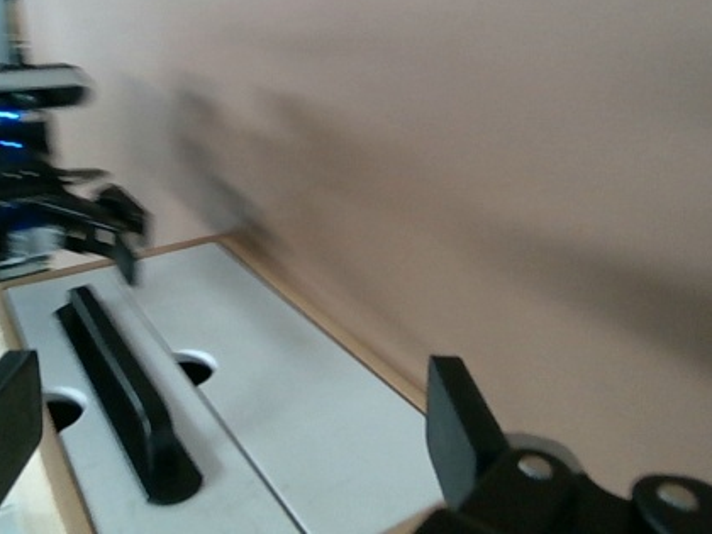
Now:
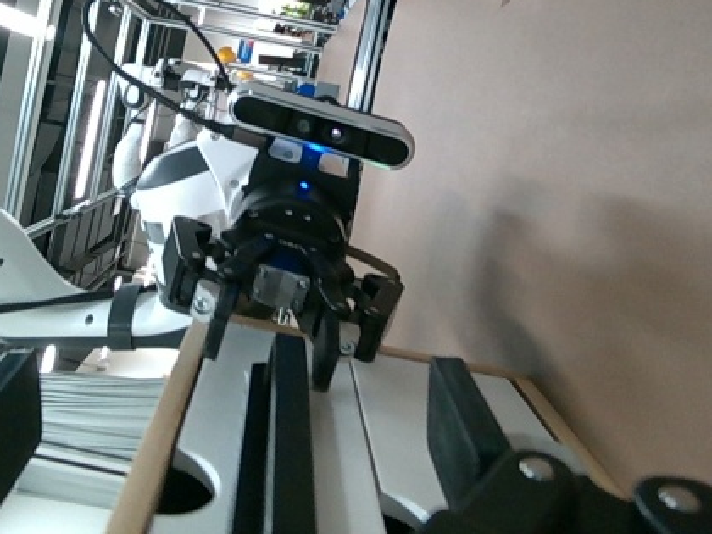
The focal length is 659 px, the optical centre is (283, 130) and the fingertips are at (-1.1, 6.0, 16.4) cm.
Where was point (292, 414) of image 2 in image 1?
[113, 336]
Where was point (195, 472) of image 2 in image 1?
[60, 399]
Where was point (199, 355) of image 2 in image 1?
[9, 323]
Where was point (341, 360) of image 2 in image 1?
[100, 278]
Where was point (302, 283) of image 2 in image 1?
[57, 232]
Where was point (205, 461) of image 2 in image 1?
[65, 388]
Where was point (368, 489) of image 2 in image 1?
[162, 354]
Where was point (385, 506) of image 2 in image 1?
[179, 359]
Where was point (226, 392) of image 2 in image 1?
[45, 339]
